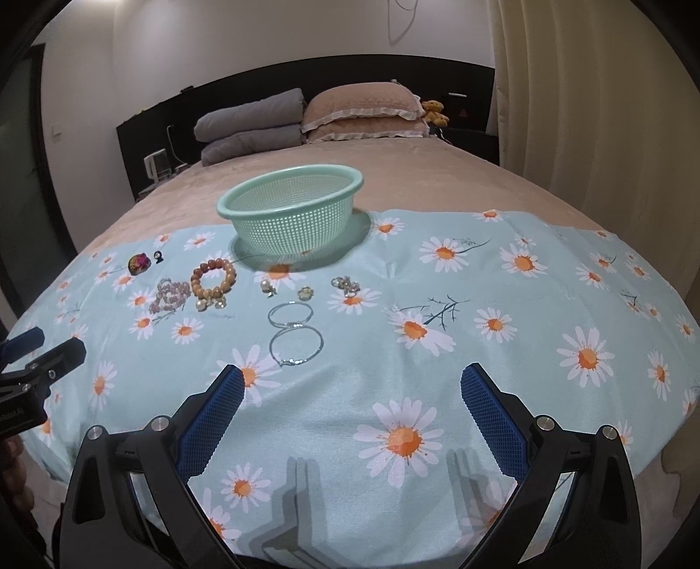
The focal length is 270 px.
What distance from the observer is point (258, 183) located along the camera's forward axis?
16.08 inches

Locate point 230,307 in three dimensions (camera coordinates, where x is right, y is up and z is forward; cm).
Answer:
(-13.0, -1.8, 27.3)

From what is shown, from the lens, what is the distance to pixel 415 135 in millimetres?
1239

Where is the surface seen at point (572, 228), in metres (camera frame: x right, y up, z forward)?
(0.437, 0.123, 0.381)

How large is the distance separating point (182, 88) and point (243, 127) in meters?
0.930

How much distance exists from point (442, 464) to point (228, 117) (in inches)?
63.91

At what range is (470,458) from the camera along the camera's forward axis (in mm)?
140

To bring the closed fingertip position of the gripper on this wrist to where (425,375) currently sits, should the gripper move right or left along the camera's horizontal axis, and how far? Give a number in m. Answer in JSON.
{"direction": "right", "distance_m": 0.056}

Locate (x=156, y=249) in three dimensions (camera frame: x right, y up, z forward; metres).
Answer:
(-0.367, 0.078, 0.412)

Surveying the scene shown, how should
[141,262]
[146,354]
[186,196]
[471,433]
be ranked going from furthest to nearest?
[186,196]
[141,262]
[146,354]
[471,433]

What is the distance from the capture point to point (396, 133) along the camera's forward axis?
1.259 m

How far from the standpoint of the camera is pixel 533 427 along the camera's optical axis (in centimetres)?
5.9

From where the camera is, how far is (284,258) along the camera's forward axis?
33.5cm

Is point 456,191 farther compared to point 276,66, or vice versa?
point 276,66

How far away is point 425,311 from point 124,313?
373 mm

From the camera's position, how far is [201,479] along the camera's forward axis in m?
0.136

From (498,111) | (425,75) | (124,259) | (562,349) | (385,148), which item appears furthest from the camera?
(425,75)

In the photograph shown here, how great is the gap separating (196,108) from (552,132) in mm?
2256

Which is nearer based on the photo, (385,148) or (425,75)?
(385,148)

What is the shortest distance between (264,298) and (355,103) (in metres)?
1.364

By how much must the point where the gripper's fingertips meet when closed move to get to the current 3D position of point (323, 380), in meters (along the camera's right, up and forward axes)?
(-0.020, -0.030, 0.062)

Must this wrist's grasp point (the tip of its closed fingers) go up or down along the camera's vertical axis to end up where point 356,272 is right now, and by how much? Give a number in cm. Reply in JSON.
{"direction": "up", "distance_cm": 5.7}

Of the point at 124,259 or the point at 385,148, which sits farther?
the point at 385,148

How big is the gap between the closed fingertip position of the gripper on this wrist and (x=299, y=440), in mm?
79

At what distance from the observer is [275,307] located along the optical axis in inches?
10.63

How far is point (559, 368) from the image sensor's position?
0.550ft

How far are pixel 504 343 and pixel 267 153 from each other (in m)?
1.299
